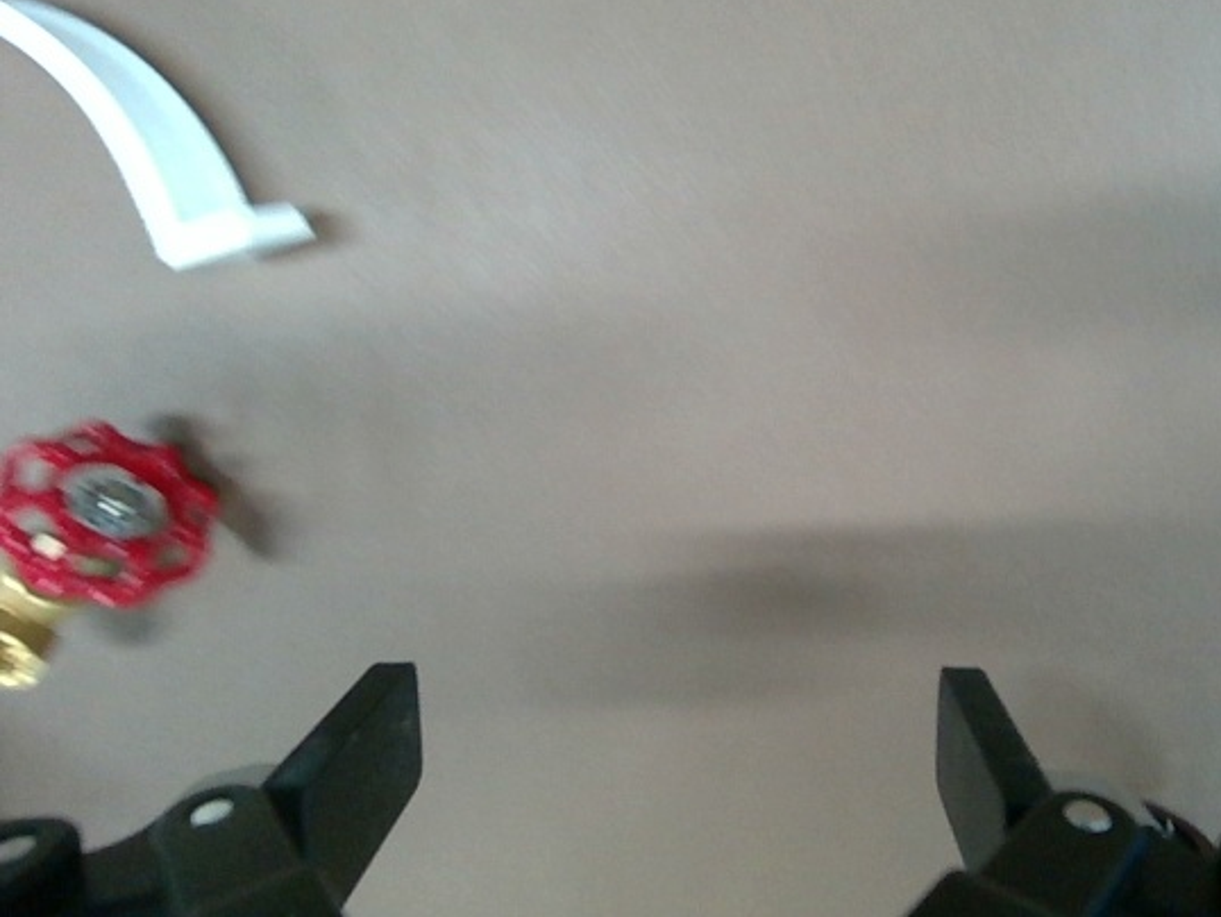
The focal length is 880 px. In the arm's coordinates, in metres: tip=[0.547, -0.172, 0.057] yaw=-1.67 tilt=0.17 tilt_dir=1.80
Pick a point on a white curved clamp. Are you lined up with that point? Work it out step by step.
White curved clamp: at (198, 219)
Where the gripper would land: (735, 585)
Gap right in the image ≈ -0.129 m
Gap up in the image ≈ 0.096 m
Image right, in the arm's axes = (cos(yaw), sin(yaw)) = (cos(-1.67), sin(-1.67)) = (-0.099, -0.995)
Image up, in the arm's axes = (-sin(yaw), cos(yaw)) = (0.995, -0.099)
Move = gap right × image right + gap up × image up = -0.129 × (-0.099, -0.995) + 0.096 × (0.995, -0.099) = (0.108, 0.119) m
Target = tip + move = (0.547, -0.172) + (0.108, 0.119) = (0.655, -0.053) m
Length of the move = √(0.108² + 0.119²) = 0.161 m
Lined up (within 0.02 m)? 0.161 ≥ 0.02, so no
